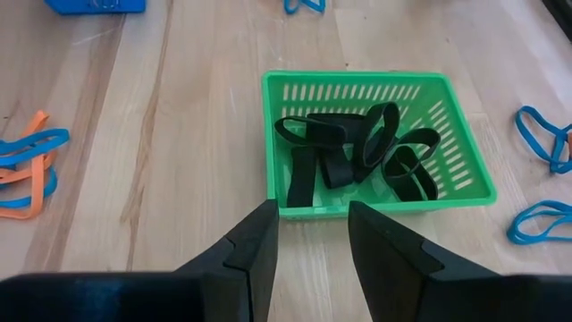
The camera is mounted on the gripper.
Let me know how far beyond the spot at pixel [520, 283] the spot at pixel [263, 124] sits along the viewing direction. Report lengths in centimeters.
~22.7 cm
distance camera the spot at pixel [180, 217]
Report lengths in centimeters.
~22.0 cm
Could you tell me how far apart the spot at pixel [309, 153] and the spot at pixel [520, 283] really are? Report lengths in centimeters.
~19.4 cm
